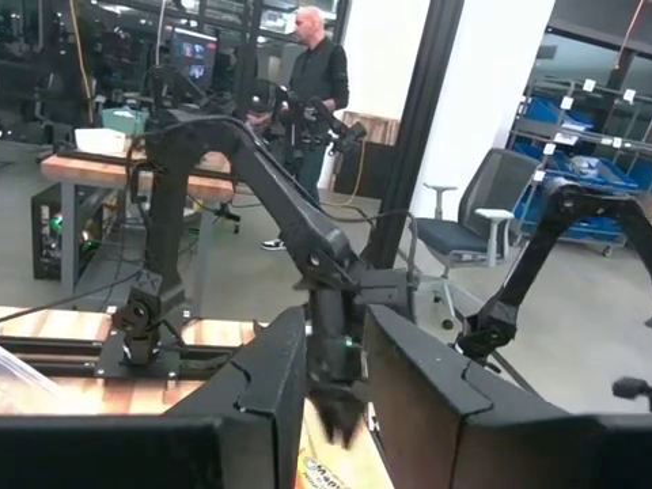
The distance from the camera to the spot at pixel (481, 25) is 3.52 m.
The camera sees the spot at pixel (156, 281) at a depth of 0.64 m.
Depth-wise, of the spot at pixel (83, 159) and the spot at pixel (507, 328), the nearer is the spot at pixel (507, 328).
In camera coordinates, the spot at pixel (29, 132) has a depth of 4.01 m.
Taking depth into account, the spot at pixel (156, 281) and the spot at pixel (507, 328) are 0.60 m apart.
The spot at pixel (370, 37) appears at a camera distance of 4.48 m.
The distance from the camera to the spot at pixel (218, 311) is 2.50 m.
